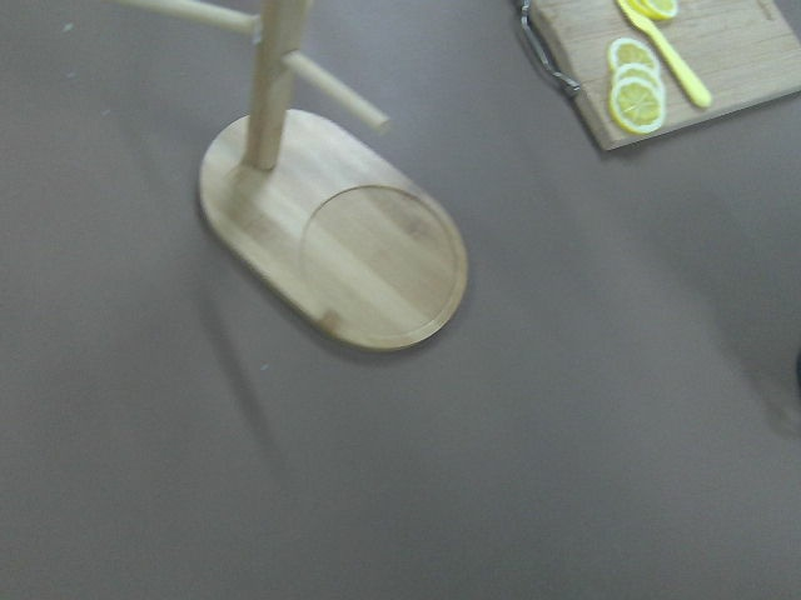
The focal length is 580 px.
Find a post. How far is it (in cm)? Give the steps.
Location: (270, 118)
Opposite edges: (253, 80), (291, 86)
Apparent size = √((291 - 253)² + (86 - 80)²) = 38 px
True size ≈ 2.4 cm
Distance = focal length × true size / apparent size = 580 × 2.4 / 38 = 36.6 cm
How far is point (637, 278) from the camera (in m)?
0.505
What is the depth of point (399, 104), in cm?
49.5
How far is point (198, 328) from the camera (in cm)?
38.7
